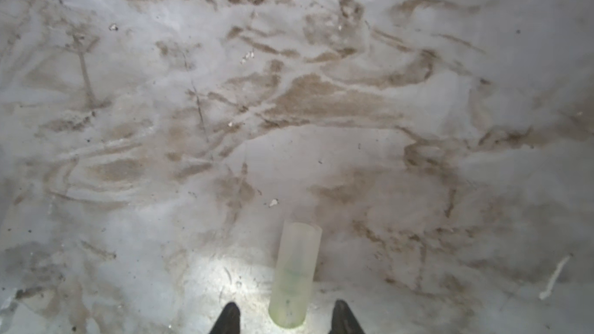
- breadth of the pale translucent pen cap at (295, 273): 16 mm.
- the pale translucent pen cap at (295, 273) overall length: 43 mm.
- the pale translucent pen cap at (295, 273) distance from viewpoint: 123 mm.
